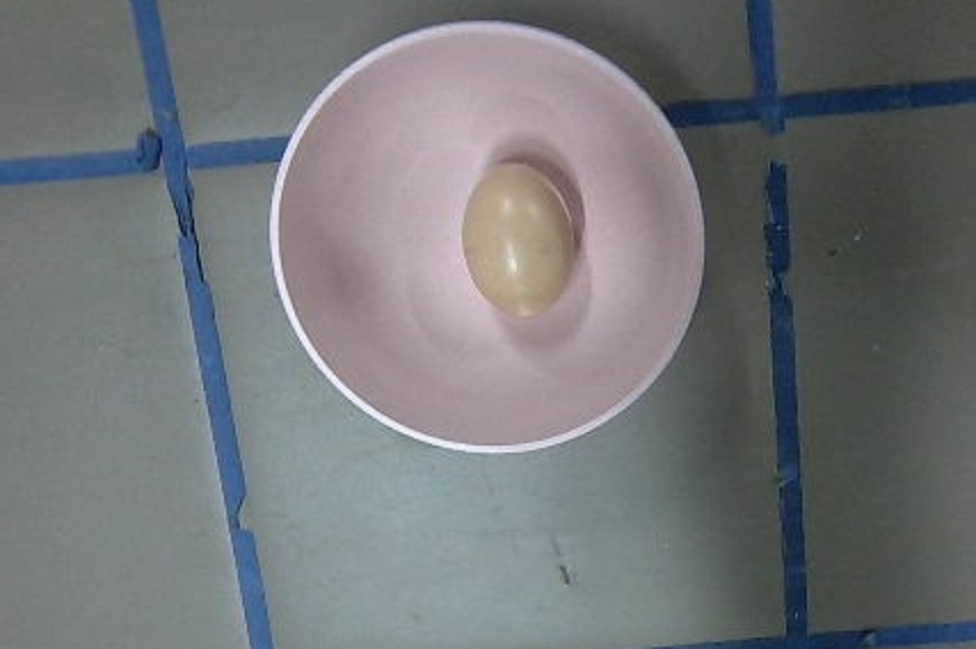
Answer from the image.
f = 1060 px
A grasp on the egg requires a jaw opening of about 4.2 centimeters.
